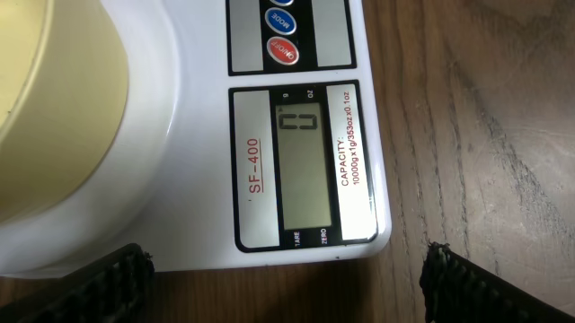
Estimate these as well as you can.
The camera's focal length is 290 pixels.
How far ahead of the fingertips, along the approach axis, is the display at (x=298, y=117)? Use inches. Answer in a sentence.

The along-axis distance from the fingertips to the display at (x=298, y=117) works out to 2.0 inches.

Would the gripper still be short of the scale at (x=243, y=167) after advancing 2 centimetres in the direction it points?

Yes

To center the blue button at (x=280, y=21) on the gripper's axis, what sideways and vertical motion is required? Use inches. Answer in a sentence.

The sideways and vertical offset from the gripper's axis to the blue button at (x=280, y=21) is 0.1 inches left and 2.8 inches up.

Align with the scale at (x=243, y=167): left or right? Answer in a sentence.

To center on the scale at (x=243, y=167), the arm must translate left.

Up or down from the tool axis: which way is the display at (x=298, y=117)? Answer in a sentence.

To aim directly at the display at (x=298, y=117), the end effector must shift, in its own frame, up.

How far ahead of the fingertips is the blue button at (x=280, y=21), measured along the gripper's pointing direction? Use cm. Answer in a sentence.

Along the tool axis, the blue button at (x=280, y=21) sits beyond the tool tip by 7.8 centimetres.

